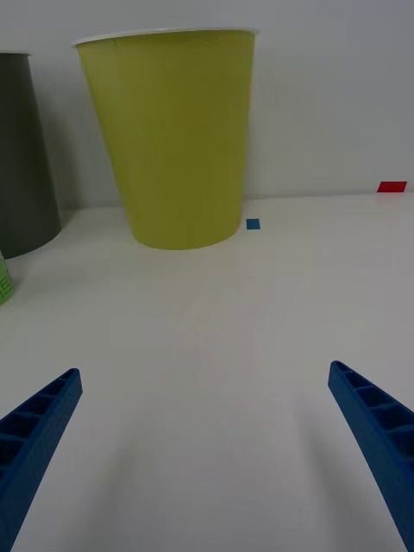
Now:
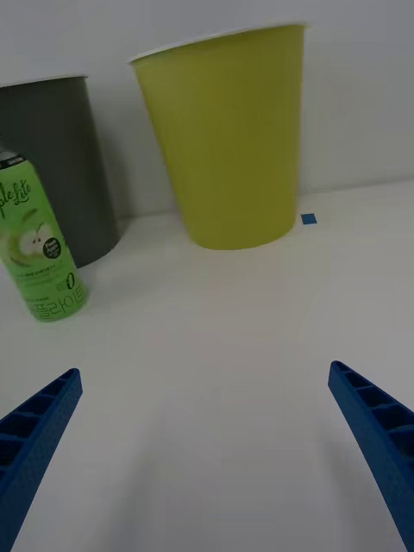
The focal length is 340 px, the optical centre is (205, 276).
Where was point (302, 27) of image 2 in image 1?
[253, 34]
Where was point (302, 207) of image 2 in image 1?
[246, 212]
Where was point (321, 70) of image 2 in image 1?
[273, 78]
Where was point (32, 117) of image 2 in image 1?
out of view
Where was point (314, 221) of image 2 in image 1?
[258, 226]
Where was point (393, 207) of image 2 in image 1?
[333, 218]
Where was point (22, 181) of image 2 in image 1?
out of view
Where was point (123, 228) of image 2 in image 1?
[66, 219]
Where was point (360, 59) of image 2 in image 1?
[310, 74]
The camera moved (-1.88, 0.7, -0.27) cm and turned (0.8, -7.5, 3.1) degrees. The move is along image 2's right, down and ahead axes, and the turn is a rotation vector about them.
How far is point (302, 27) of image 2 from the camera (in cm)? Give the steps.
In image 1: (253, 34)
Lens distortion: too large to triangulate
Estimated depth ≈ 34.4 cm
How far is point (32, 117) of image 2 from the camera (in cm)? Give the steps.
In image 1: out of view, so can't triangulate
Estimated depth ≈ 36.7 cm
